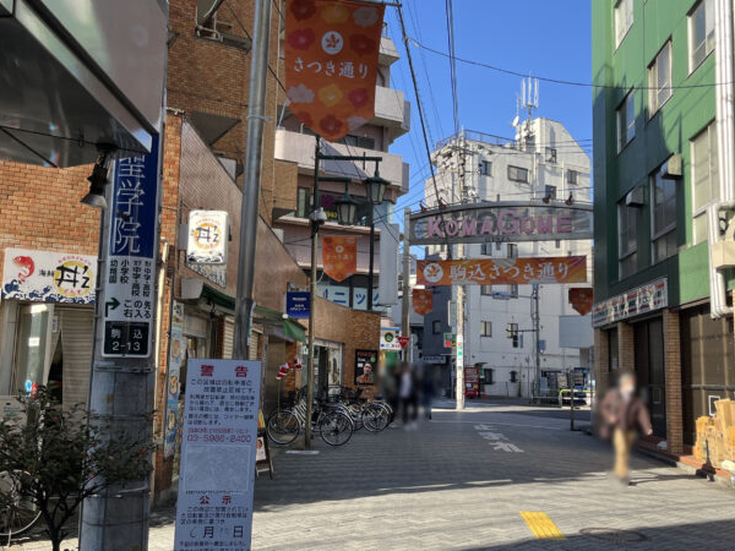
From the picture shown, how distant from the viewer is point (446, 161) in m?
2.07

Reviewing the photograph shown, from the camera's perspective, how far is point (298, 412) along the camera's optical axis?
23193 mm

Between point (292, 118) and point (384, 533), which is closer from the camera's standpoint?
point (384, 533)

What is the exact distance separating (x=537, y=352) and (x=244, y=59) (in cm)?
2263

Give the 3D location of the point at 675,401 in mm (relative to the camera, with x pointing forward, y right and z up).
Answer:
(2221, 931, -379)

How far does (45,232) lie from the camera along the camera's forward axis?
13.9 meters

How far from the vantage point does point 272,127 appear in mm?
31986

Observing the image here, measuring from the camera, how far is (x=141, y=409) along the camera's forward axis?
24.0ft

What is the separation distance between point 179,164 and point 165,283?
7.74 ft

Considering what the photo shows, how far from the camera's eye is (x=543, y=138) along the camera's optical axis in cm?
181

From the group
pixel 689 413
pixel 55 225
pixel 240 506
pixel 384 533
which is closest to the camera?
pixel 689 413

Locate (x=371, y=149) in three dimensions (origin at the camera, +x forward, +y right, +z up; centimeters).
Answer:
(4425, 26, 749)

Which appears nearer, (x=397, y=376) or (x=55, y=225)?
(x=397, y=376)

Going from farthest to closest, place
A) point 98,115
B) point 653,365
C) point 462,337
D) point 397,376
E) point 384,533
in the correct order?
point 384,533
point 98,115
point 462,337
point 653,365
point 397,376

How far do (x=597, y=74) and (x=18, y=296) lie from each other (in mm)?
13437

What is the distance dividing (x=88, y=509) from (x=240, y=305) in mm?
2539

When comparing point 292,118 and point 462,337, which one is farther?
point 292,118

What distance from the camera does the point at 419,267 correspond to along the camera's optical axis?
2411 mm

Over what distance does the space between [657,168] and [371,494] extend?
1407cm

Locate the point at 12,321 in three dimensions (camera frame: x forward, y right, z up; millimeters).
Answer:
(13864, -6559, -850)

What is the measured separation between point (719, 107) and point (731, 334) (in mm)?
487

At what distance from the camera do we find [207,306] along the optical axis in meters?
17.1

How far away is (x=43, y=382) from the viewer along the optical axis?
45.4 feet
